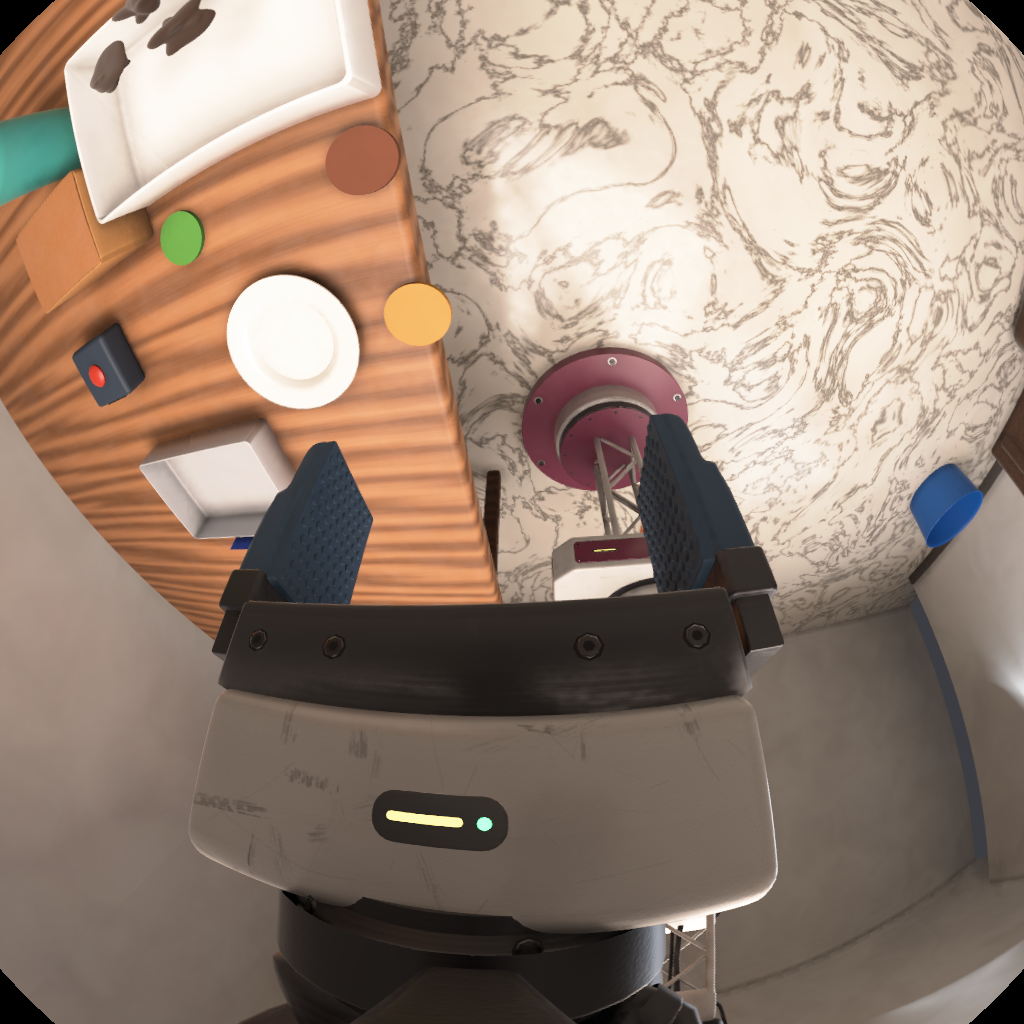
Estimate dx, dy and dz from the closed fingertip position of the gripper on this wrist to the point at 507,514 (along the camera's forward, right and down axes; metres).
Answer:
(1.554, -0.012, 0.023)

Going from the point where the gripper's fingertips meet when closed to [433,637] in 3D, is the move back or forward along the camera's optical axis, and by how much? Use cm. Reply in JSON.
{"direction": "back", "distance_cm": 6.5}

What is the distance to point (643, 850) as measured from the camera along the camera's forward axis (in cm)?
3.9

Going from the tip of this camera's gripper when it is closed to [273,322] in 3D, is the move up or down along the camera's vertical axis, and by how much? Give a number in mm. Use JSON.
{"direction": "up", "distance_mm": 197}

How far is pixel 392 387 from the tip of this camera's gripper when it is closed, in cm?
37.0

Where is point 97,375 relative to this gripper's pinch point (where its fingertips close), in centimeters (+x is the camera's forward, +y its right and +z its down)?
(20.4, -55.4, -17.1)

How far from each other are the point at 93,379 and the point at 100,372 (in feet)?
0.07

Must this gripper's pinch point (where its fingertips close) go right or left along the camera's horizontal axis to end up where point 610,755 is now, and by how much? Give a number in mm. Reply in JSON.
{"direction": "right", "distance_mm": 19}

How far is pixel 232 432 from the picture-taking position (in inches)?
17.92

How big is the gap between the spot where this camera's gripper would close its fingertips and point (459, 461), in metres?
0.42

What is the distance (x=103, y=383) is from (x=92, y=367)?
0.099ft

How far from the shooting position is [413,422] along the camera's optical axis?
48.8 cm

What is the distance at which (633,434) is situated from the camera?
3.867ft

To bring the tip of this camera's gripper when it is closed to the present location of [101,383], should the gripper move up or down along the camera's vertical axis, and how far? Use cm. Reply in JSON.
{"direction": "up", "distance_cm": 16.3}

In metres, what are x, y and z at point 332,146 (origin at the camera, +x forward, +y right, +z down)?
(0.240, -0.159, -0.324)

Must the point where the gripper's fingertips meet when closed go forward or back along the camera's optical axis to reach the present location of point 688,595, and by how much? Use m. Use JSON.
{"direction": "back", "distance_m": 0.066}

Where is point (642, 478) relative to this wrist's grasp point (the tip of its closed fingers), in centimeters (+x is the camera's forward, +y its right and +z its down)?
(-0.3, 4.8, 0.2)

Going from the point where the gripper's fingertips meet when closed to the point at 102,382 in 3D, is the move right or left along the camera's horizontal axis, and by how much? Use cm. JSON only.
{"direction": "left", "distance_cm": 55.4}

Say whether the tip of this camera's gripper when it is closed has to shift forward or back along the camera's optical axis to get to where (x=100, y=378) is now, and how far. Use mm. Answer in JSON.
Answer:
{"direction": "forward", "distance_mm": 210}
